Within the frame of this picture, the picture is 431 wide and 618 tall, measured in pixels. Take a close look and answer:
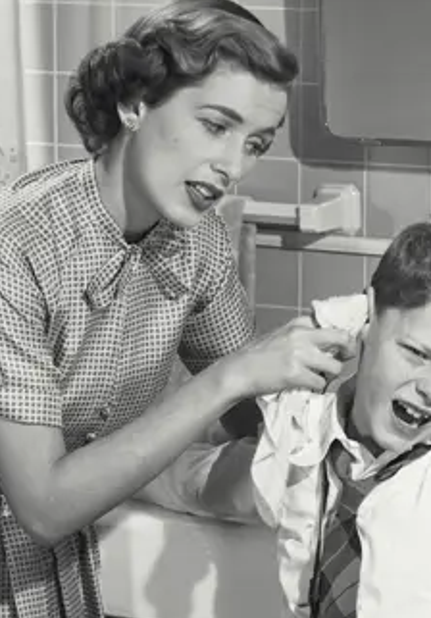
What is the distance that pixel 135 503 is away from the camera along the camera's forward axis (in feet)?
8.40

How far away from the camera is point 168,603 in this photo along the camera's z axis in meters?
2.42

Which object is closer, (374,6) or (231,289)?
(231,289)

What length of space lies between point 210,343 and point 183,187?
0.32m

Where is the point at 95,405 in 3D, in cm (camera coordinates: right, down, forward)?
(-13, 10, 204)

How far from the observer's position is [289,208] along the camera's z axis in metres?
2.72

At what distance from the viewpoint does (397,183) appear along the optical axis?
2.72m

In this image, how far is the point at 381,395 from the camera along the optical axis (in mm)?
1955

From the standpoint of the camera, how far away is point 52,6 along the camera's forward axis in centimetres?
294

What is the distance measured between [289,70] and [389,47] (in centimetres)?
73

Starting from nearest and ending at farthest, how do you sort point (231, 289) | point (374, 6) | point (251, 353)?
point (251, 353) < point (231, 289) < point (374, 6)

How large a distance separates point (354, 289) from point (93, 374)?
2.83ft

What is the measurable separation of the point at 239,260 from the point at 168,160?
2.73 feet

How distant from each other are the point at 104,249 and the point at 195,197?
0.14 metres

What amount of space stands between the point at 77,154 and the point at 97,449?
1190 millimetres

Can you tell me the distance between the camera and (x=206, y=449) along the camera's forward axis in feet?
8.27

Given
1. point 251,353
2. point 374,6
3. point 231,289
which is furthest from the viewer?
point 374,6

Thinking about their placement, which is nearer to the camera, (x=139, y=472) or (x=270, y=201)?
(x=139, y=472)

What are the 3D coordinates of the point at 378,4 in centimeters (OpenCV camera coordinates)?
(23, -43, 262)

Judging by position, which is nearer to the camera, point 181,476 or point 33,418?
point 33,418

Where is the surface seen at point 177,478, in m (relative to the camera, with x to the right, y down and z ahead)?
(-0.05, 0.22, 2.47)

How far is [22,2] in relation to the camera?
296 cm

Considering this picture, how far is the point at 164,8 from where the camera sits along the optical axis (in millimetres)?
1947
